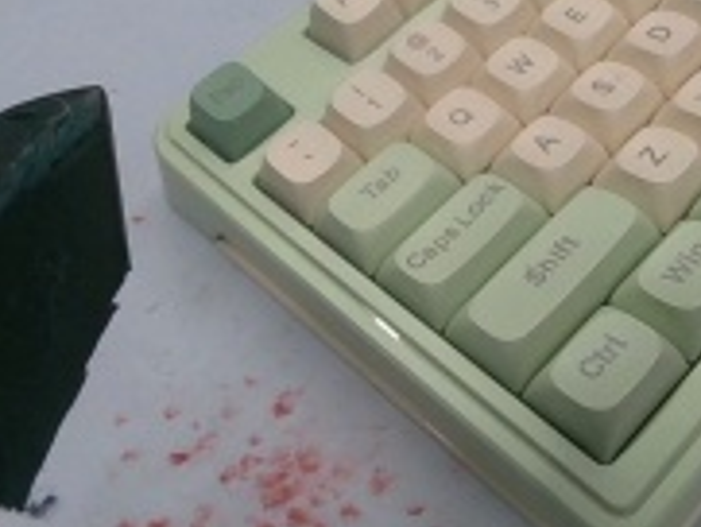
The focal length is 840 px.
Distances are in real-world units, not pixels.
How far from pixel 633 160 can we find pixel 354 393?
7.5 cm

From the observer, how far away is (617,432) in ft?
0.45

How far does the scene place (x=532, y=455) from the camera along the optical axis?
141 mm

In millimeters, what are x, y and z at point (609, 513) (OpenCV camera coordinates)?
(41, 39, 134)

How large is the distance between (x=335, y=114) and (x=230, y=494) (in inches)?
3.22

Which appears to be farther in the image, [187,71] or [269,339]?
[187,71]

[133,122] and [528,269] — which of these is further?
[133,122]

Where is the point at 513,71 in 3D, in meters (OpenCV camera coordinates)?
(0.035, -0.041, 0.178)

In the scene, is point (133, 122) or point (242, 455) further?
point (133, 122)

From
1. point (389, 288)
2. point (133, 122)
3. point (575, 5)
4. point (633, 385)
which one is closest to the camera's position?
point (633, 385)

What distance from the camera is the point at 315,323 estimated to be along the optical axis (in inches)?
7.32

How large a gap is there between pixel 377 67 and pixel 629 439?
0.334 ft

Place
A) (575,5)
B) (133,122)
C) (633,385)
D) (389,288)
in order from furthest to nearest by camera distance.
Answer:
1. (133,122)
2. (575,5)
3. (389,288)
4. (633,385)

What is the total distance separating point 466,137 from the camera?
171mm

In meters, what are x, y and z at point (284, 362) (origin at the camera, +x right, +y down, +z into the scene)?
(-0.014, 0.022, 0.191)

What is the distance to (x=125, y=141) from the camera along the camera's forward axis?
25.1 centimetres

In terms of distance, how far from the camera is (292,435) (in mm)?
180

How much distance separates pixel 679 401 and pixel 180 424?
0.346 feet

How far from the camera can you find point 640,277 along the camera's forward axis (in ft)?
0.48

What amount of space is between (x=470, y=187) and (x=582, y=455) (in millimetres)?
55

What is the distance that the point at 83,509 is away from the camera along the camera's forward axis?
0.18 metres

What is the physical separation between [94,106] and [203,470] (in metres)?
0.10

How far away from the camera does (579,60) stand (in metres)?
0.18
